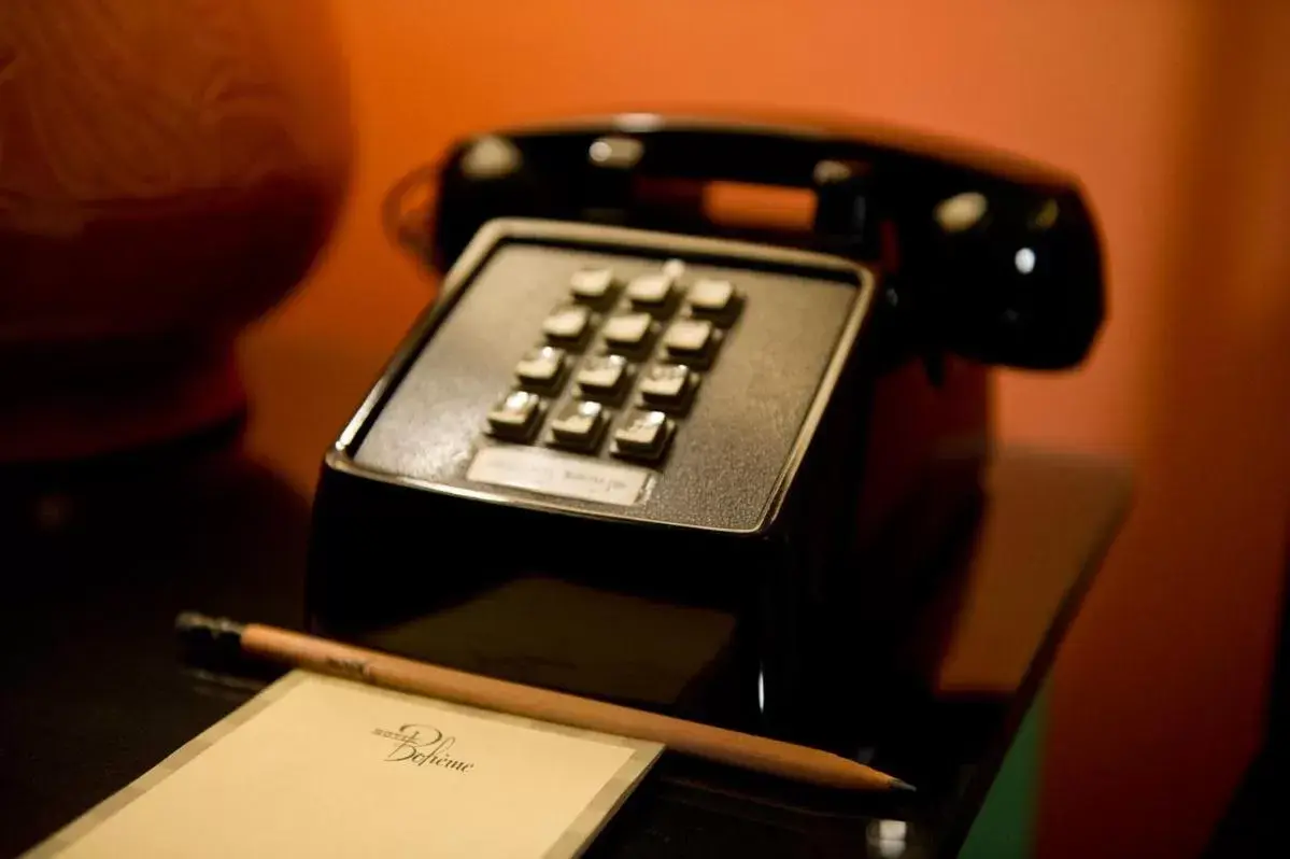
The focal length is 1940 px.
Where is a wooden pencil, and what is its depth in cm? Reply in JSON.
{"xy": [532, 704], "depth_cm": 48.4}
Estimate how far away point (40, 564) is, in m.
0.590
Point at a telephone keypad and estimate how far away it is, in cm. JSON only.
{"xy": [620, 362], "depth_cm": 53.0}
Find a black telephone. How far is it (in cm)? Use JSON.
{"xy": [695, 404], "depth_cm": 52.1}
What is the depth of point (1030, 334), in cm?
57.2
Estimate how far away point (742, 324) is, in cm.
54.2
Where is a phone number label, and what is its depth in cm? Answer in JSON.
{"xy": [560, 475], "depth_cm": 50.7}
